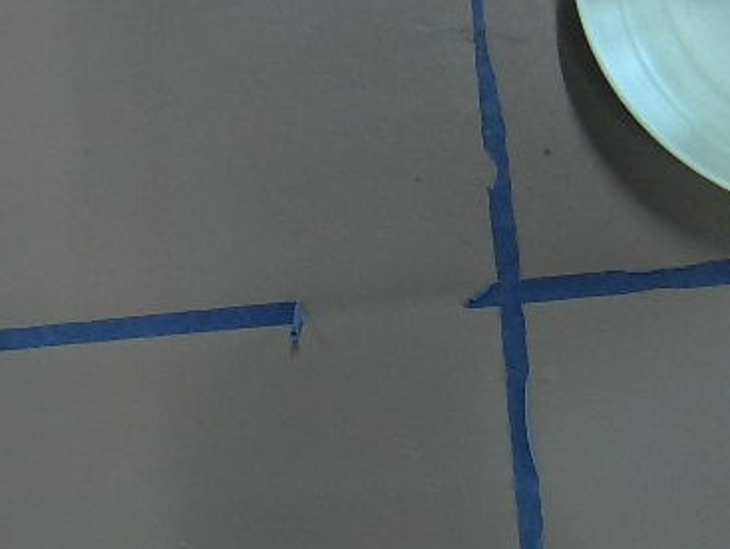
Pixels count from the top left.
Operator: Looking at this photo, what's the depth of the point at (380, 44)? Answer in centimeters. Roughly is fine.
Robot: Around 41cm.
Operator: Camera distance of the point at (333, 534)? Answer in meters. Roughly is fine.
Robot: It's about 0.39m away.
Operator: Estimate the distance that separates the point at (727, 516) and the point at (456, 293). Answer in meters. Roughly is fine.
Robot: 0.14m or so.
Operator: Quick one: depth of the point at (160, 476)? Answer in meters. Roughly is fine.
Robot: Somewhere near 0.41m.
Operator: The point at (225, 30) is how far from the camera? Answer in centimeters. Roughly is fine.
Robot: Roughly 42cm.
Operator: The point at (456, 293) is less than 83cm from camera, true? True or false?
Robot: True
